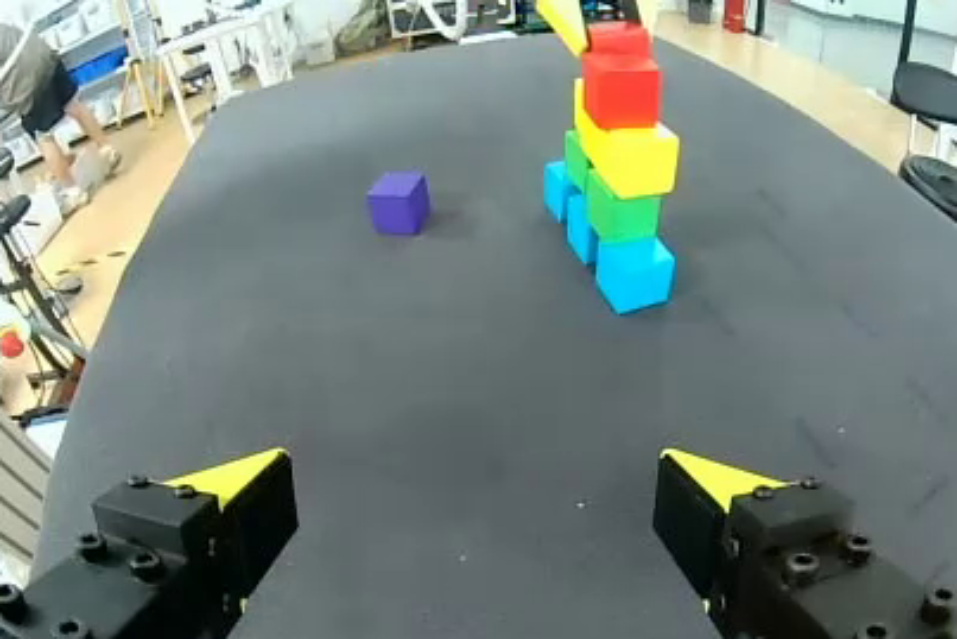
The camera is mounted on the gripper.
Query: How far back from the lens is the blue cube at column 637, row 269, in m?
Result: I'd say 0.243 m.
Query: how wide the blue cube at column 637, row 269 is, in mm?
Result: 40 mm or so.
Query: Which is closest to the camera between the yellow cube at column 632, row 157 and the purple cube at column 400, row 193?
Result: The yellow cube is closest.
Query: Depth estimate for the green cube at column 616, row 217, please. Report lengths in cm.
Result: 24.1 cm.
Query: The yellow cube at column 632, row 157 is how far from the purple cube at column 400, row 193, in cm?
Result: Roughly 15.1 cm in a straight line.
